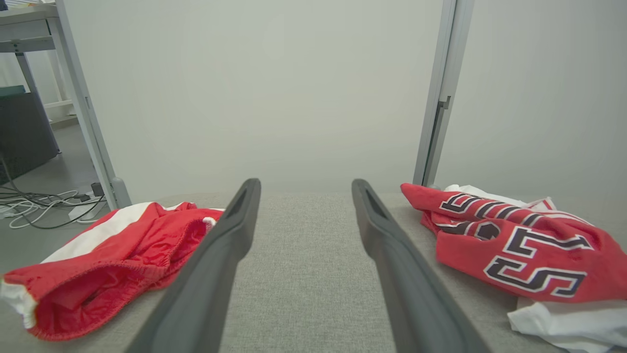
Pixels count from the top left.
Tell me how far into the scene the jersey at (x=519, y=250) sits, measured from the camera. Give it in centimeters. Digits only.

19.6

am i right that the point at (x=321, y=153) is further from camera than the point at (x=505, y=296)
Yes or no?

yes

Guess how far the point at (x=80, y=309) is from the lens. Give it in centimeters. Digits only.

20.3

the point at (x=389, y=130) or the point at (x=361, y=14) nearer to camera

point at (x=361, y=14)

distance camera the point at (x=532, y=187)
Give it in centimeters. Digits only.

70.5

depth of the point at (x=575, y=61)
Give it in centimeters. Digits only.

56.1

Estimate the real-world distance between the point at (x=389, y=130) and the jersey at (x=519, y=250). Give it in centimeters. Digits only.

50.4

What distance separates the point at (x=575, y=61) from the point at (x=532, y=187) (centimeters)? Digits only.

35.6

